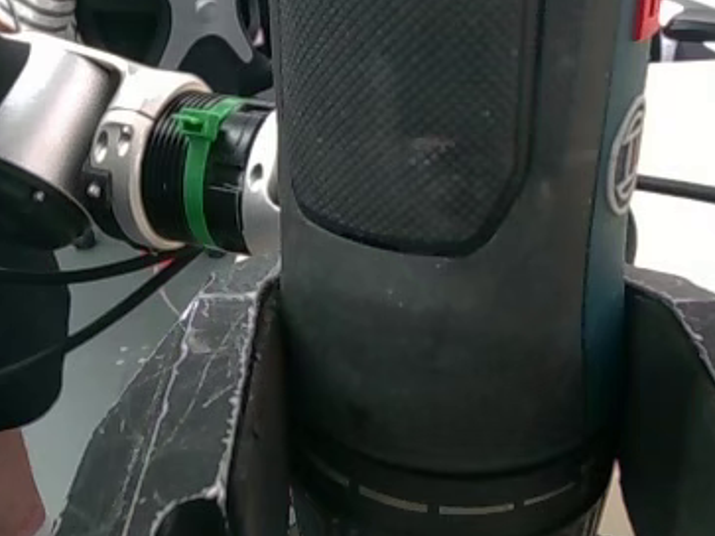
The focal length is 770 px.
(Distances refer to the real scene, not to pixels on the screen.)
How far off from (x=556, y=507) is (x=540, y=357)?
2.0 cm

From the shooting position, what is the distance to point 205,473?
61 millimetres

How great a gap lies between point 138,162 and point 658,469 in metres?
0.228

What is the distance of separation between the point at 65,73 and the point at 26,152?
33mm

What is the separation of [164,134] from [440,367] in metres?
0.220

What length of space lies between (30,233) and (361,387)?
0.245 metres

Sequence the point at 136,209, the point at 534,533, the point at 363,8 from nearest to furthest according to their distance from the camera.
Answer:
1. the point at 363,8
2. the point at 534,533
3. the point at 136,209

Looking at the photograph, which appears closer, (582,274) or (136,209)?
(582,274)

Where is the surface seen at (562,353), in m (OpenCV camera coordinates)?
(0.019, 0.008, 0.073)

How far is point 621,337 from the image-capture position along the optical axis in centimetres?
8.2

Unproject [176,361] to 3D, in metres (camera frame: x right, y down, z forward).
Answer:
(-0.016, 0.008, 0.071)

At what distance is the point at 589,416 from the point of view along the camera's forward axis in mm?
80

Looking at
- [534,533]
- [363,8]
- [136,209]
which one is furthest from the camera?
[136,209]

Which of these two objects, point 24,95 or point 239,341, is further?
point 24,95

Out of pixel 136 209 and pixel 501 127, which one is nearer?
pixel 501 127

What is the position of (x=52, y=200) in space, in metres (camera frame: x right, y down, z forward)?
(-0.109, -0.024, 0.283)

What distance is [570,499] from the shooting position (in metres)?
0.083

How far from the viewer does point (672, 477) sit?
75mm

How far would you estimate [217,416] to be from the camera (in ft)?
0.211

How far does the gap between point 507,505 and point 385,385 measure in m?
0.019

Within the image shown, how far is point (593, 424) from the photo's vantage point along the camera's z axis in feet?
0.266

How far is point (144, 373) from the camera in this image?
71 mm

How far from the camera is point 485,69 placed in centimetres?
6.0
